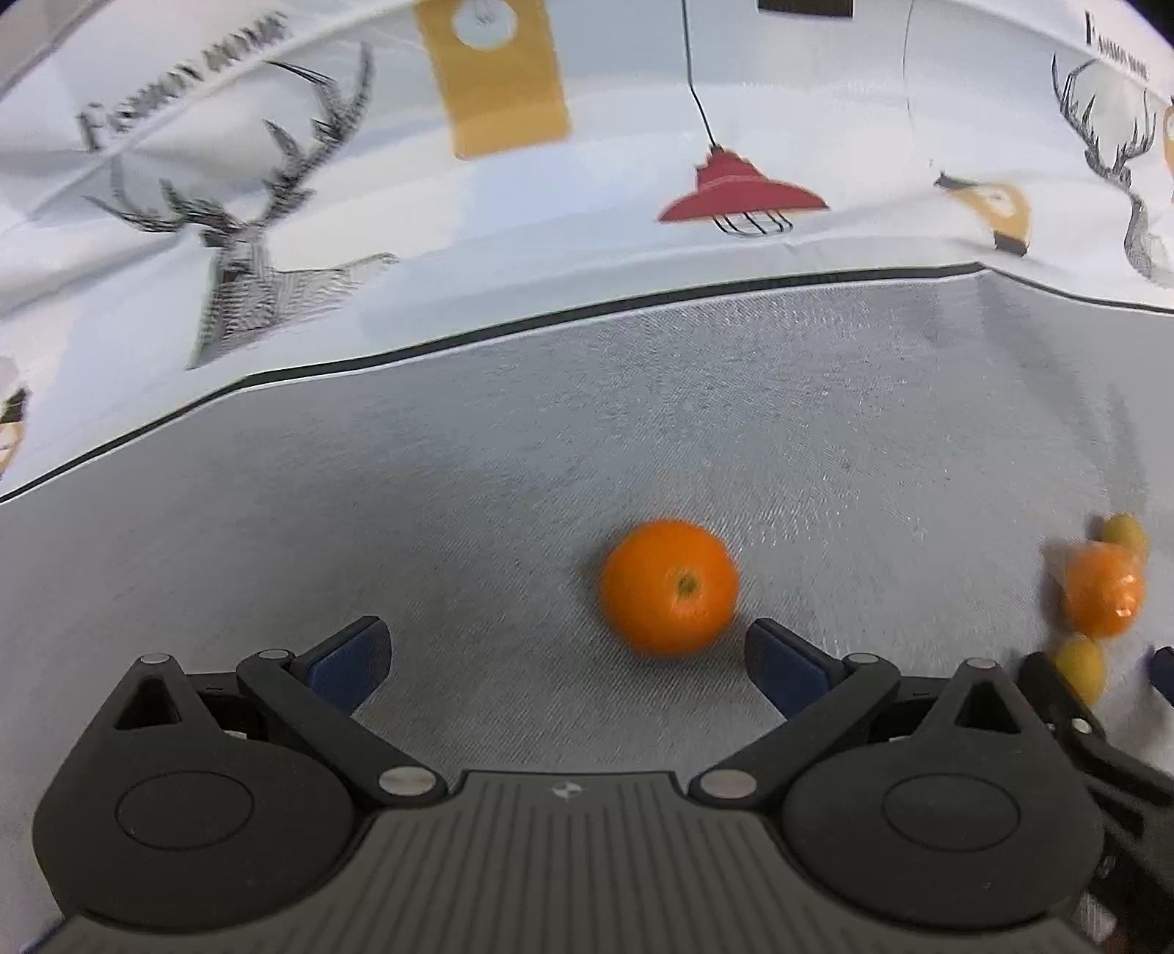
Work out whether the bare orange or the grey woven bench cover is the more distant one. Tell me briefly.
I'd go with the grey woven bench cover.
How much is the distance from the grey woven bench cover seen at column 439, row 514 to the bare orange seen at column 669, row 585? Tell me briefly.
Close to 78 mm.
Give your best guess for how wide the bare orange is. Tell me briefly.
Probably around 37 mm.
